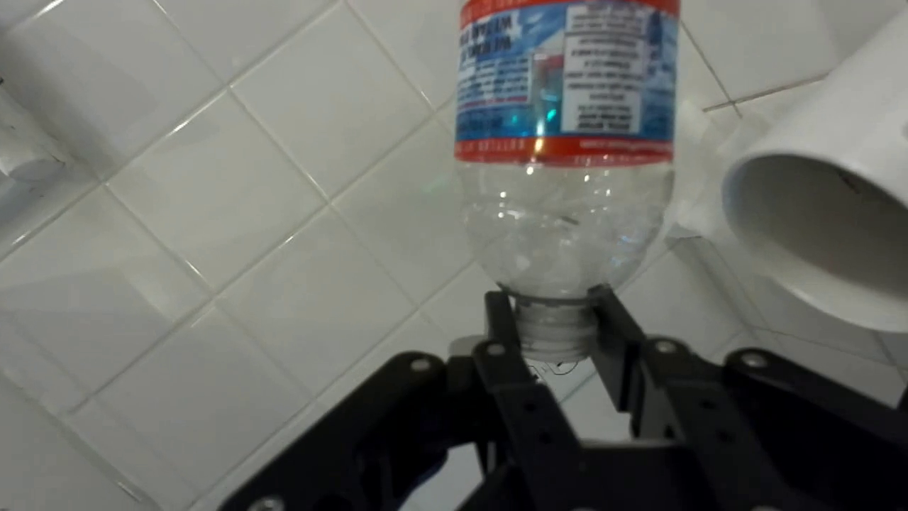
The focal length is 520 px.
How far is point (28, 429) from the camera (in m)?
0.354
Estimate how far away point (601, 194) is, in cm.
13.6
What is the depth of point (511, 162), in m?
0.137
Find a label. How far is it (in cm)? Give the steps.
Pixel: (565, 73)
Edge pixels: (458, 83), (674, 83)
Apparent size = 674 − 458 = 216 px
True size ≈ 5.7 cm
Depth = focal length × true size / apparent size = 520 × 5.7 / 216 = 13.7 cm
